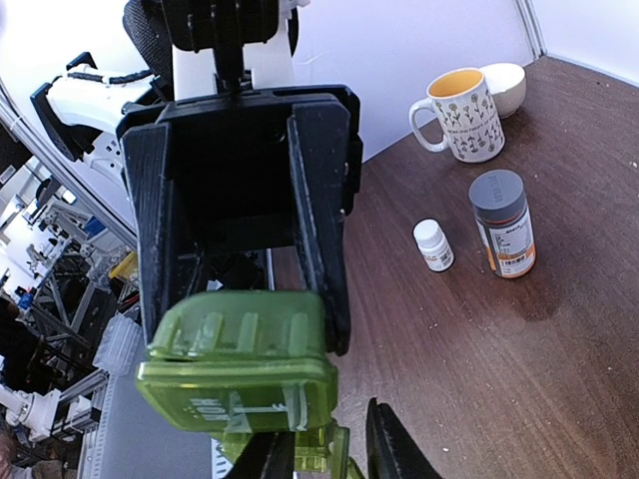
Operator: Ignoring left-right and up-down, how far ahead of the fingers along the gripper's pointing direction is the flowered mug at pixel (460,100)? Reply in plain English.
Robot: Depth-wise, along the approach, the flowered mug at pixel (460,100) lies in front of the fingers by 36.6 centimetres.
Operator: The flowered mug at pixel (460,100) is the target. How far do I shift sideways and vertically to align? Reply in plain English.
Robot: The end effector points straight at the flowered mug at pixel (460,100) after shifting 17.3 centimetres to the right and 9.3 centimetres up.
Operator: What's the left-right separation from the fingertips to the small white bottle at pixel (431,239)? Reply in plain English.
Robot: Taken left-right from the claw, the small white bottle at pixel (431,239) is located 11.2 centimetres to the right.
